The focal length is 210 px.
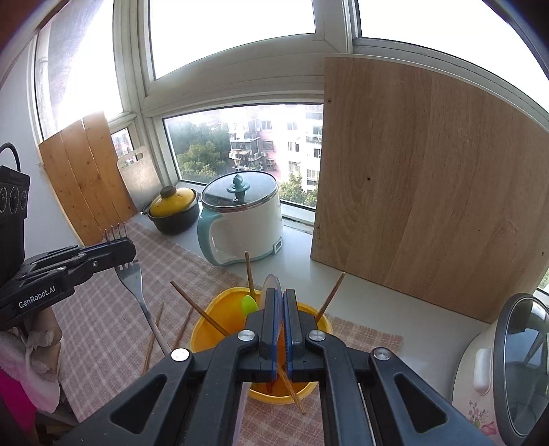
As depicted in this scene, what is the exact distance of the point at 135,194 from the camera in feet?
2.20

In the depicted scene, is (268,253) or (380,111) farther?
(268,253)

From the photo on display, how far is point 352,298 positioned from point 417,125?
0.33 m

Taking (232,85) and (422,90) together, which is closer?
(422,90)

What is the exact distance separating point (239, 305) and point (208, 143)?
0.56m

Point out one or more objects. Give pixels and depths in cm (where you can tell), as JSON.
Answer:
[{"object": "yellow container", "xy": [209, 329]}, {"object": "rice cooker", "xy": [507, 370]}, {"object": "green spoon", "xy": [250, 303], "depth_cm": 22.1}, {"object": "electric pot", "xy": [243, 219], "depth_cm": 39.8}, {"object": "fork", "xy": [132, 274], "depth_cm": 15.5}]

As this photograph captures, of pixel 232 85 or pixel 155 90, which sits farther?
pixel 155 90

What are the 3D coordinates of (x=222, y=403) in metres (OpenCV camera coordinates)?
(-0.015, 0.046, 0.045)

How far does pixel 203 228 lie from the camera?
38.1 cm

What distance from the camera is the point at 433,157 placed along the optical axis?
0.776 ft

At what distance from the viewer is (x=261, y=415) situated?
232 mm

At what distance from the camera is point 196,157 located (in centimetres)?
69.2

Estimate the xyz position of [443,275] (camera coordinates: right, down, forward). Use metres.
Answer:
(0.317, 0.070, 0.303)

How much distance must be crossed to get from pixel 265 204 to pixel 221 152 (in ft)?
1.11

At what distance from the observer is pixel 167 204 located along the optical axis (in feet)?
1.75

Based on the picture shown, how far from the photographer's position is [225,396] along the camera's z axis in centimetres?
4.8

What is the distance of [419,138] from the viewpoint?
9.31 inches

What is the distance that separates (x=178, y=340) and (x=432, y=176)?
0.52m
